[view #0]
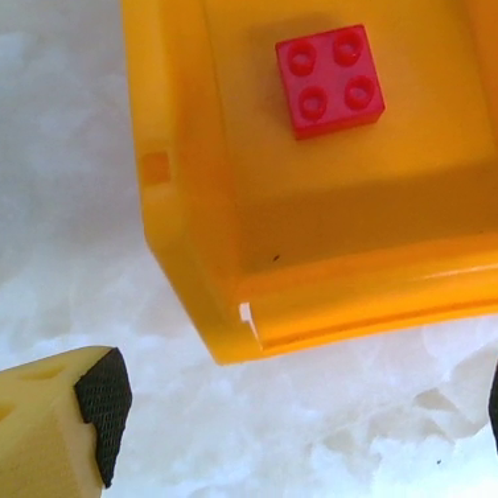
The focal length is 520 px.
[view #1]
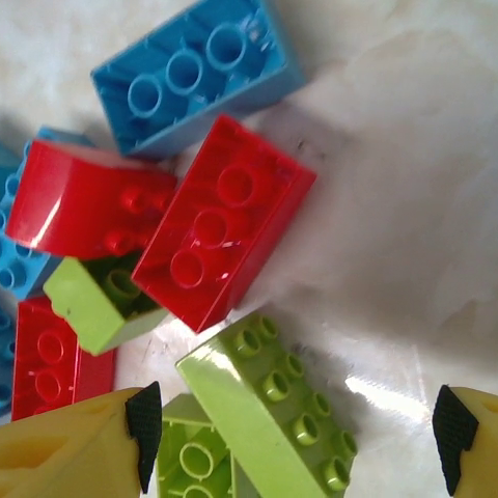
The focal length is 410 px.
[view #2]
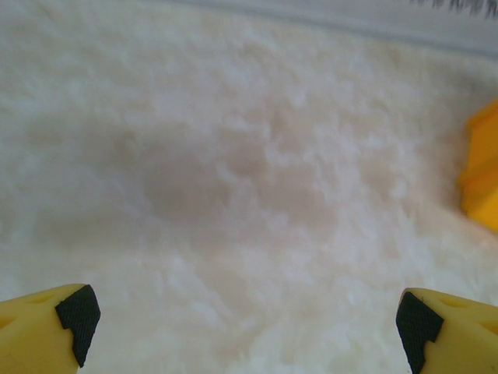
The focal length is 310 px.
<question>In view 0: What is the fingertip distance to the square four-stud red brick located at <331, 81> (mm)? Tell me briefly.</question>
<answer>Something like 108 mm.</answer>
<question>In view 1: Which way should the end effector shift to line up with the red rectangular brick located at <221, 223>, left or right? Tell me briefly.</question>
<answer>Left, that's it.</answer>
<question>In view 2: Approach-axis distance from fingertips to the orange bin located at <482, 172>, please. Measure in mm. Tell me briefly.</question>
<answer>About 193 mm along the axis.</answer>
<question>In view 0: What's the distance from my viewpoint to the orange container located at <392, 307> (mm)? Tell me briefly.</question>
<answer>Around 152 mm.</answer>
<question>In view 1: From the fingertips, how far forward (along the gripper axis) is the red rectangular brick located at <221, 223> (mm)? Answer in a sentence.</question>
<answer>It's 52 mm.</answer>
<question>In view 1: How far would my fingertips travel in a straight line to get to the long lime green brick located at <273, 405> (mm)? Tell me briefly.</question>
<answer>Approximately 33 mm.</answer>
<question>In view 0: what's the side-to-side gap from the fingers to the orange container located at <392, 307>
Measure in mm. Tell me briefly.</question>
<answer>25 mm right, roughly.</answer>
